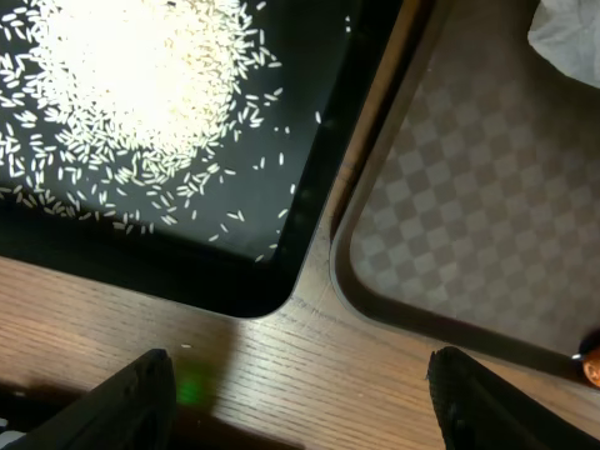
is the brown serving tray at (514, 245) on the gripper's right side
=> Yes
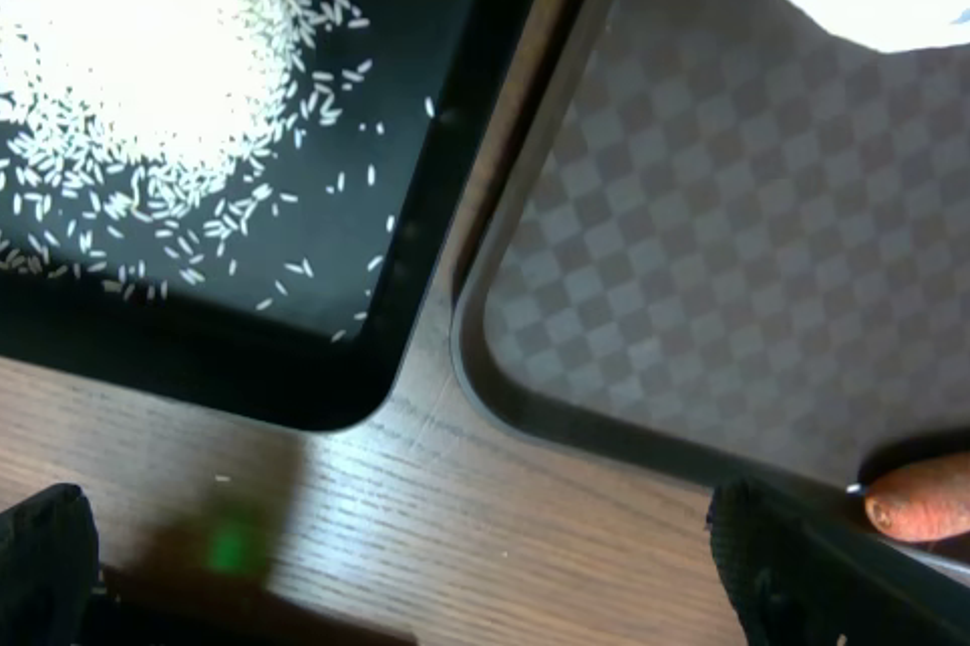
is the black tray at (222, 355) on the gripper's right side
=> No
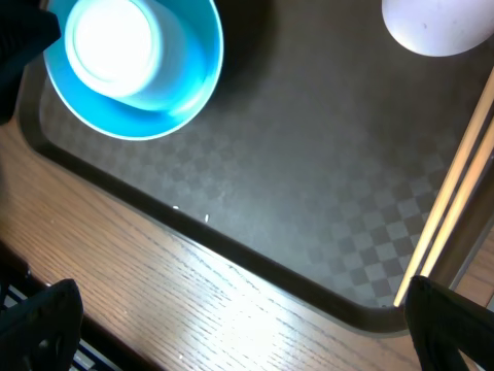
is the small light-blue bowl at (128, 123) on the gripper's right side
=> No
